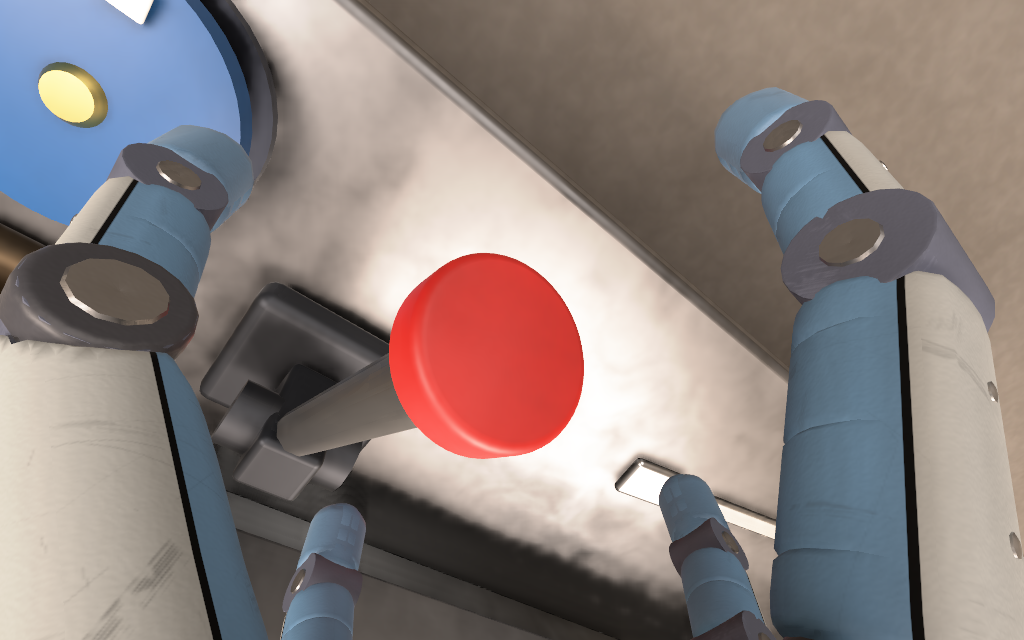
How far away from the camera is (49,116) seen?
11.60 inches

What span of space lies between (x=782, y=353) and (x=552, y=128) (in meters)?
1.098

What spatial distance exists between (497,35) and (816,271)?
1.224 m

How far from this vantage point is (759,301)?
153.9 centimetres

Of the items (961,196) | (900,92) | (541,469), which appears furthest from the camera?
(961,196)

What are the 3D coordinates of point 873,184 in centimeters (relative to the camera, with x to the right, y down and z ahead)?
(4.8, -1.8, 6.5)

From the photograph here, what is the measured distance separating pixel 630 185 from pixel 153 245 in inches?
52.84

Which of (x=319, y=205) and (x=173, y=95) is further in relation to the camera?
(x=319, y=205)

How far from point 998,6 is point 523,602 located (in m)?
1.732

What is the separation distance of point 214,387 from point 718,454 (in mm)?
558

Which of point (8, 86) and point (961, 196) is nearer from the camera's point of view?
point (8, 86)

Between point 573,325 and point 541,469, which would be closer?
point 573,325

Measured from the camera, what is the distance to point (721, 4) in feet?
3.690

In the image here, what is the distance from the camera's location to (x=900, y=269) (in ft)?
0.177

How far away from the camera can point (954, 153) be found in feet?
4.491

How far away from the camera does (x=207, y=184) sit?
87 mm

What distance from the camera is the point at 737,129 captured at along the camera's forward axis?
9.8 centimetres

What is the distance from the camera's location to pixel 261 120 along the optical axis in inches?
14.08

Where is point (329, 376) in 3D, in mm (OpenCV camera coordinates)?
(-164, 51, 440)

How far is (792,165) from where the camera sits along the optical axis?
78mm

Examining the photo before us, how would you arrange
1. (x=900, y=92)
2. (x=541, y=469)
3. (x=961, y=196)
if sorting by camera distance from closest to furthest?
(x=541, y=469), (x=900, y=92), (x=961, y=196)

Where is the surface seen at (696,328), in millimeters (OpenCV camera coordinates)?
(192, 9, 508)

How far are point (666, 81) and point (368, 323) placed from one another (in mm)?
1068
